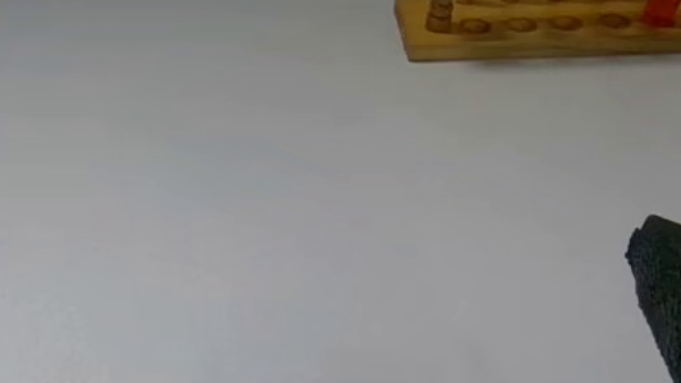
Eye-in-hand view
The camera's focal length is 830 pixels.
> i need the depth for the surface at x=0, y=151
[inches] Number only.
17.8
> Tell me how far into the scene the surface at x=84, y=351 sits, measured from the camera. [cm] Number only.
34.9
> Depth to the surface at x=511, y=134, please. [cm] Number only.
47.6
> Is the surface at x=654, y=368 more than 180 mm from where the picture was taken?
Yes.
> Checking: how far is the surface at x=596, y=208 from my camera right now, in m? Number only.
0.434
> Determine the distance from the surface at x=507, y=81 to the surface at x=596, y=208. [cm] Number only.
11.3
